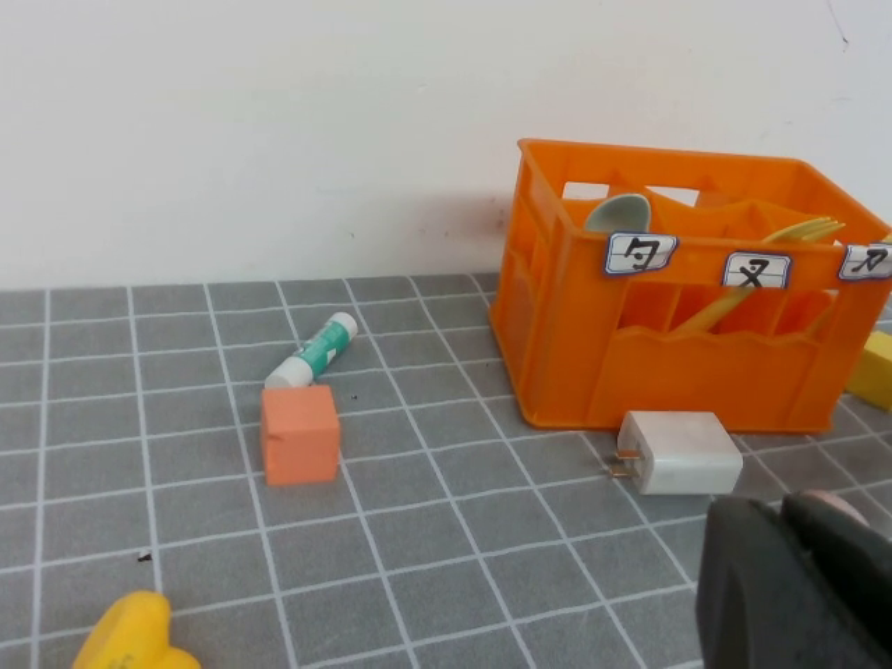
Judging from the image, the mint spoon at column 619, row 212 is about 32 mm long.
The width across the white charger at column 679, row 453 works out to 67 mm.
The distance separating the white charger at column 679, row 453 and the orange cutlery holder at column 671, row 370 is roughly 56 mm.
